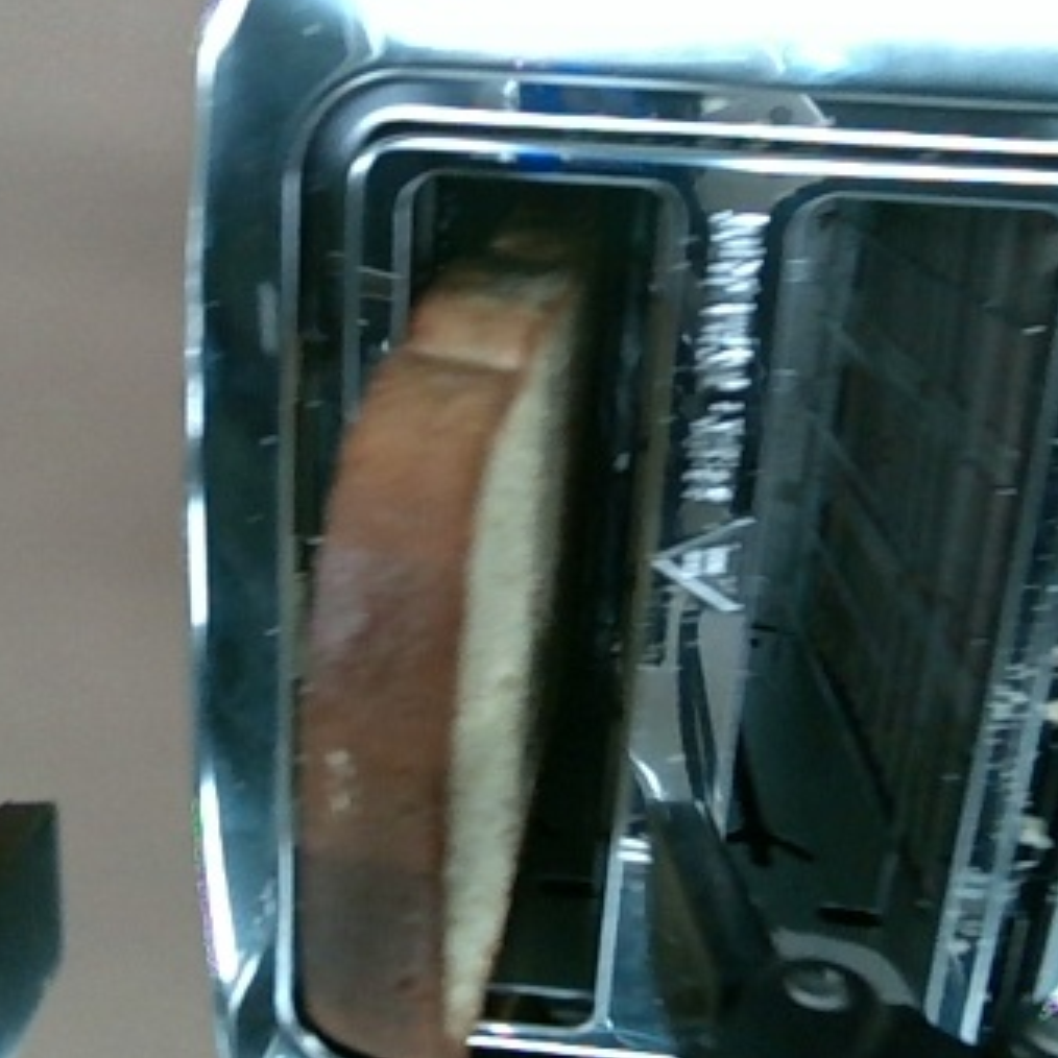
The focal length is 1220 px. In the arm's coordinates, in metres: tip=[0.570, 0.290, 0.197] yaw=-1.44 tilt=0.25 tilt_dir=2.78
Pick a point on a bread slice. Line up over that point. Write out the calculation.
Bread slice: pixel (430, 621)
Going straight down, the gripper lands at: (353, 844)
Offset right in the picture ≈ 0.013 m
Offset up in the picture ≈ 0.043 m
Picture right, in the arm's axes = (cos(yaw), sin(yaw)) = (cos(-1.44), sin(-1.44)) = (0.130, -0.991)
Picture up, in the arm's axes = (-sin(yaw), cos(yaw)) = (0.991, 0.130)
Move = offset right × picture right + offset up × picture up = 0.013 × (0.130, -0.991) + 0.043 × (0.991, 0.130) = (0.044, -0.007) m
Goal = tip + move = (0.570, 0.290) + (0.044, -0.007) = (0.614, 0.283) m
Length of the move = √(0.044² + (-0.007)²) = 0.045 m
Lined up before the move (within 0.02 m)? 0.045 ≥ 0.02, so no
